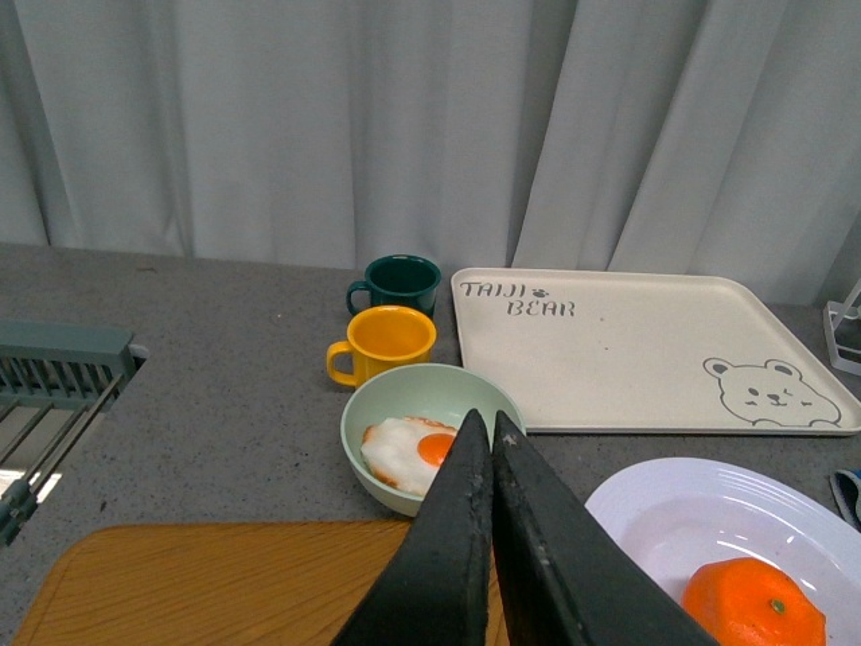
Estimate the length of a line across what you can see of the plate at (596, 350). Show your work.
True size ≈ 38.1 cm
Opposite edges: (462, 350), (811, 353)
Size in the image = √((811 - 462)² + (353 - 350)²) = 349 px
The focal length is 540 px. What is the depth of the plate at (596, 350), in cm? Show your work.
Distance = focal length · true size / size in the image = 540 · 38.1 / 349 = 59.0 cm
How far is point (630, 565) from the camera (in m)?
0.064
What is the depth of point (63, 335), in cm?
53.4
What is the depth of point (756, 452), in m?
0.468
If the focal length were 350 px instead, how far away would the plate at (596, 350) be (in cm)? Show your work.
Distance = focal length · true size / size in the image = 350 · 38.1 / 349 = 38.2 cm
